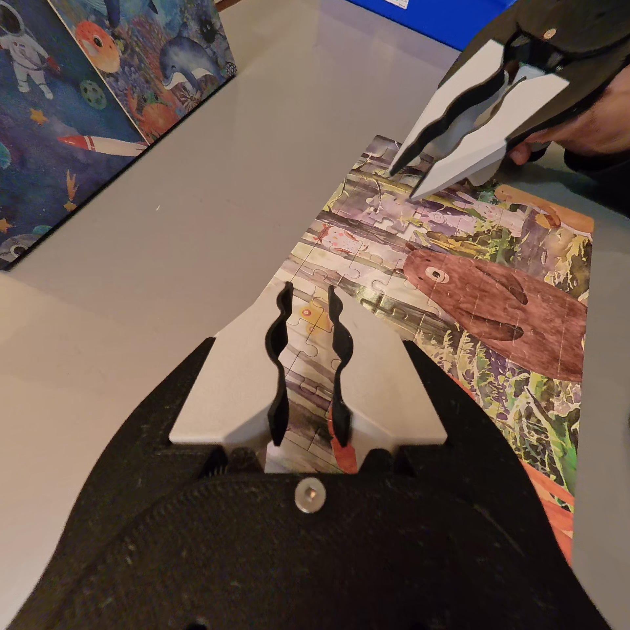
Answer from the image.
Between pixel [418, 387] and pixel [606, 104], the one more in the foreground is pixel [418, 387].
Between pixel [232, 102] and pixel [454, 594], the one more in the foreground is pixel [454, 594].
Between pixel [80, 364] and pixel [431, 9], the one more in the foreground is pixel [80, 364].
